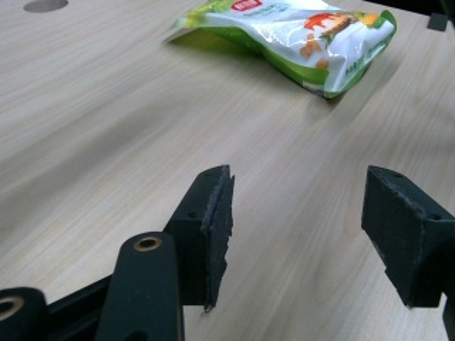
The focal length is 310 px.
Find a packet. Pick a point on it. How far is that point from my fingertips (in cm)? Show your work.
Where the fingertips would meet: at (297, 191), depth ≈ 11.4 cm
Packet: at (320, 41), depth ≈ 25.3 cm
Ahead = object depth - fingertip depth = 25.3 - 11.4 = 13.9 cm
Right of the fingertips ≈ 3.1 cm
Down from the fingertips ≈ -11.3 cm
Straight-line distance = √(ahead² + right² + down²) = √(13.9² + 3.1² + (-11.3)²) = 18.2 cm
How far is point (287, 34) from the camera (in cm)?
26.3
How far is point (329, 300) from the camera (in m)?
0.15
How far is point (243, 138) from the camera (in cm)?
23.1
